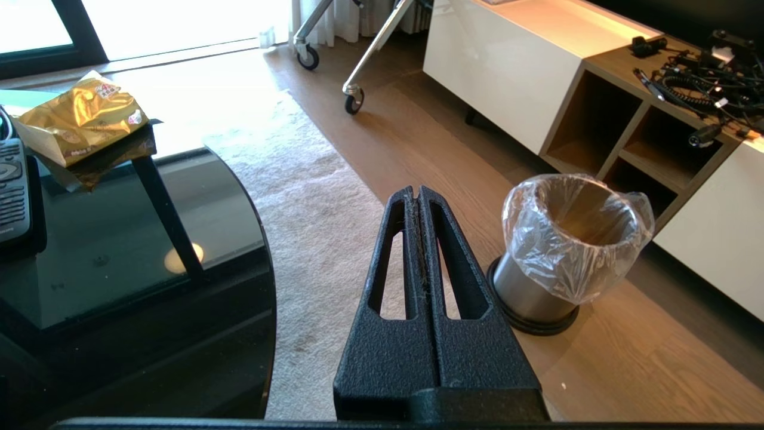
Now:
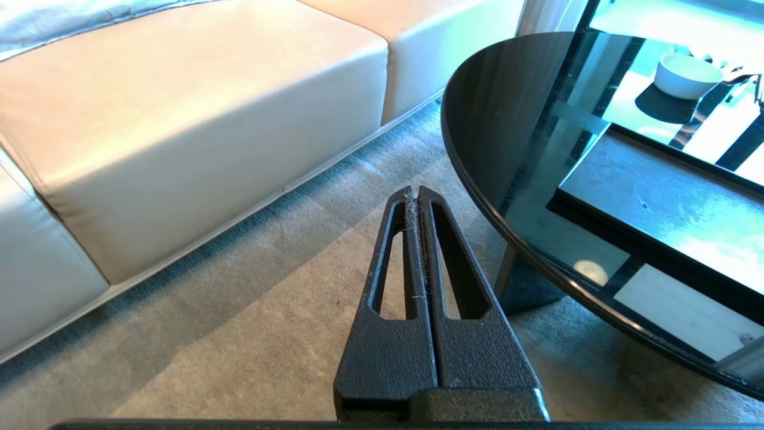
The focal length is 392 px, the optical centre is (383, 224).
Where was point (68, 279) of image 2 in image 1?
out of view
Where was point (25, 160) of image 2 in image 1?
out of view
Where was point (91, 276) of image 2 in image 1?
out of view
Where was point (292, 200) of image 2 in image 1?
hidden
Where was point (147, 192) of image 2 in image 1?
out of view
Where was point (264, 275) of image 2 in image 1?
hidden
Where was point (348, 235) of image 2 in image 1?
hidden
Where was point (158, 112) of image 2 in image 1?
out of view
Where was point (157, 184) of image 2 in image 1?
out of view
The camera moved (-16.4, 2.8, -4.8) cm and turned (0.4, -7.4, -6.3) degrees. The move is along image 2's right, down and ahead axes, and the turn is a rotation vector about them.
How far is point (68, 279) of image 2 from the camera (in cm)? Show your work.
Same point in image 1: out of view, so can't triangulate
Estimated depth ≈ 65.9 cm
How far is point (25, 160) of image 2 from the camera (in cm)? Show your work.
Same point in image 1: out of view, so can't triangulate
Estimated depth ≈ 57.8 cm
